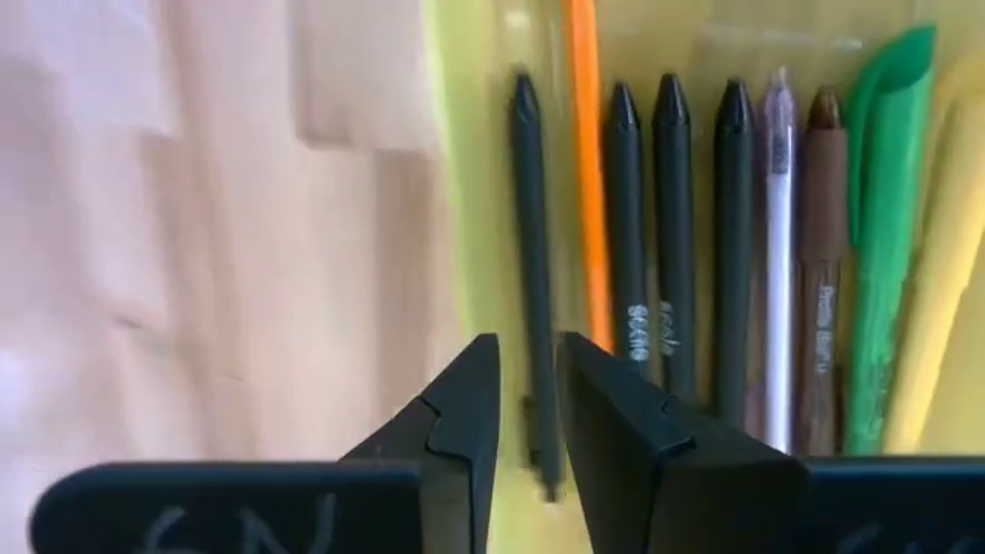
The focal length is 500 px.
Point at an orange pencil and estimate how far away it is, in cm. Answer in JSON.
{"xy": [582, 43], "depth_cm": 13.6}
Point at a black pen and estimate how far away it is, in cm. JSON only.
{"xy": [671, 117], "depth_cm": 13.4}
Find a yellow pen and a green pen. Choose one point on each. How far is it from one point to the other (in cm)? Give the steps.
Yellow pen: pixel (956, 216), depth ≈ 12.9 cm
Green pen: pixel (890, 94), depth ≈ 12.3 cm
Gap in the image plane ≈ 3.7 cm
Depth gap = 12.9 - 12.3 = 0.6 cm
Total distance = sqrt(gap in the image plane^2 + depth gap^2) = sqrt(3.7^2 + 0.6^2) = 3.7 cm
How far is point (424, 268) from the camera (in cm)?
16.7
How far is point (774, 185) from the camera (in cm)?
13.3
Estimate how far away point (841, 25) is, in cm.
12.8
